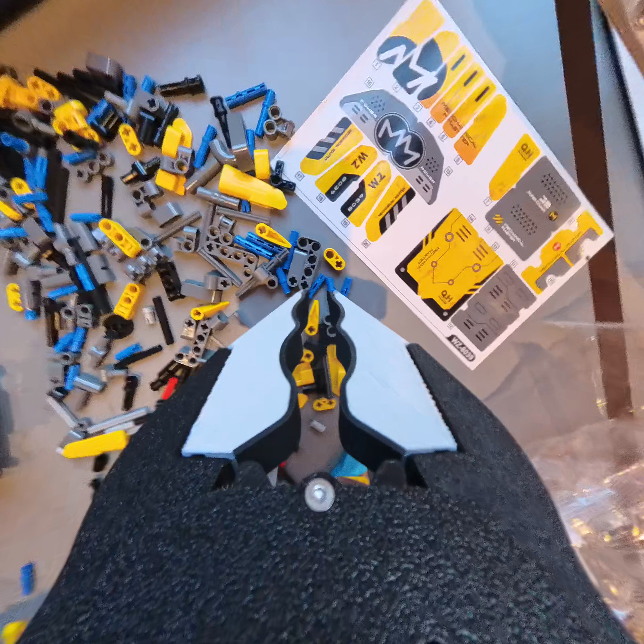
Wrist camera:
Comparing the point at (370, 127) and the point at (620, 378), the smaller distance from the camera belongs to the point at (370, 127).
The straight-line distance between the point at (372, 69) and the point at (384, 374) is 6.9 inches.
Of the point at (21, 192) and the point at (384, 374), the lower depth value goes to the point at (384, 374).
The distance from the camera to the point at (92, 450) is 6.9 inches.
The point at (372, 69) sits 6.1 inches from the camera.
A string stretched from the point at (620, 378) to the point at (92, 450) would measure 14.8 inches.
